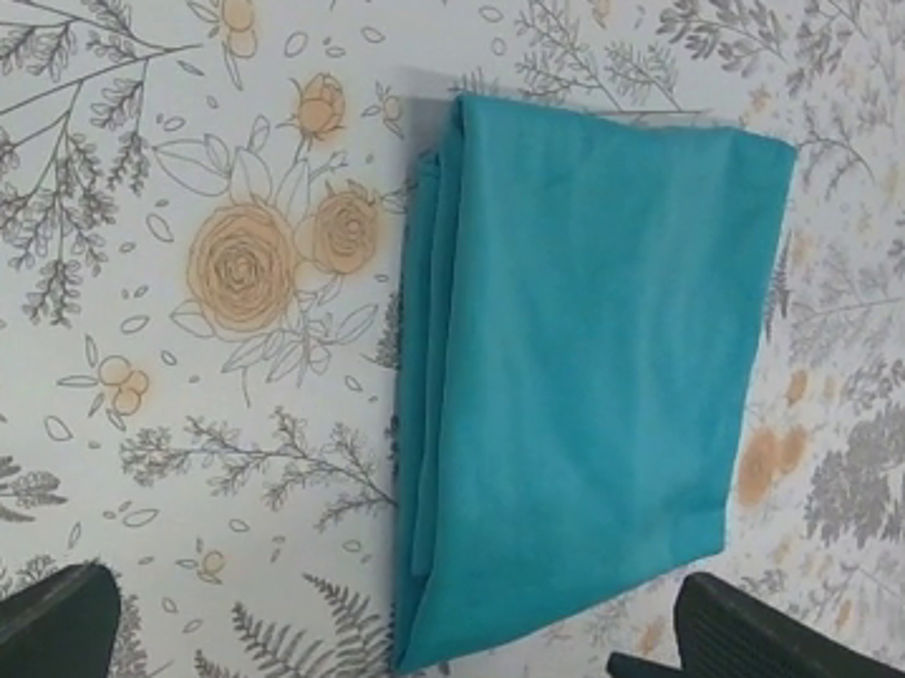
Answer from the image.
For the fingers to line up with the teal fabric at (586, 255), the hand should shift 7.3 centimeters to the right.
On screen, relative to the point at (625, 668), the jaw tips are higher.
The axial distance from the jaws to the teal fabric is 22.5 centimeters.
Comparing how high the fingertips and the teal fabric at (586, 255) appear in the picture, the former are lower.
